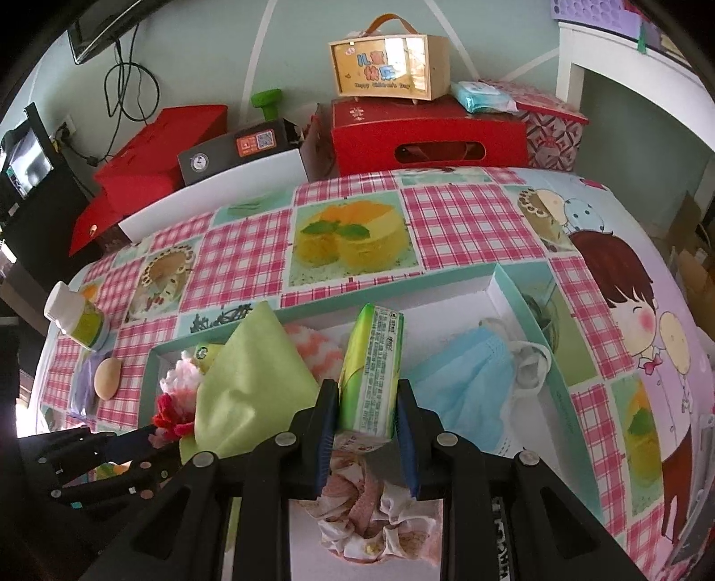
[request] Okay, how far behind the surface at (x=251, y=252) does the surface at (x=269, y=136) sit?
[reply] 5.3 centimeters.
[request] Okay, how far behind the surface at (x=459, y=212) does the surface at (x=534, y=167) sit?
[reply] 18.0 centimeters.
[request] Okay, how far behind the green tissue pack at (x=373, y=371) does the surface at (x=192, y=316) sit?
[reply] 12.4 centimeters.
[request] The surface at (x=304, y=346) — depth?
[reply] 17.7 centimeters.
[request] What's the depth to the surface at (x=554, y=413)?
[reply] 13.4 centimeters.
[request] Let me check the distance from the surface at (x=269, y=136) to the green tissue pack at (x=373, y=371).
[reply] 38.0 centimeters.
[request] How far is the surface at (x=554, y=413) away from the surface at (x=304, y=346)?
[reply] 17.0 centimeters.
